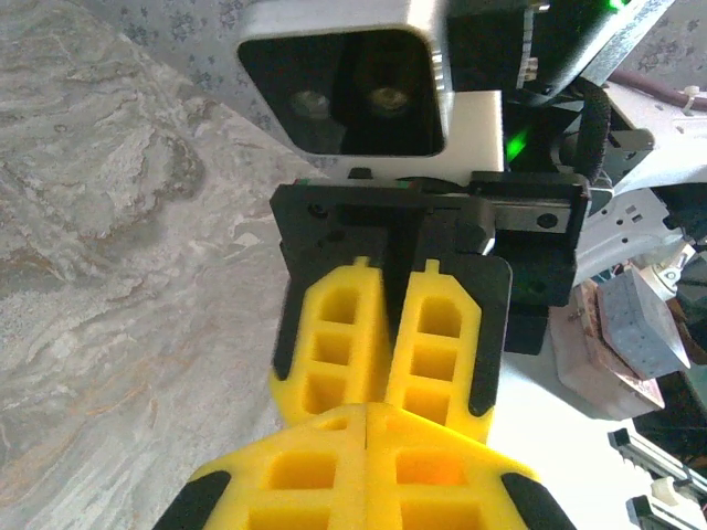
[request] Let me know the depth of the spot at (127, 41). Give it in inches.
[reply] approximately 24.5 inches
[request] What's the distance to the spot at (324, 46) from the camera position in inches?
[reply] approximately 3.3 inches
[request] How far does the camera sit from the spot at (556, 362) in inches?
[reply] approximately 31.6 inches
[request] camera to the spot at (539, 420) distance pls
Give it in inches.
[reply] approximately 26.8 inches
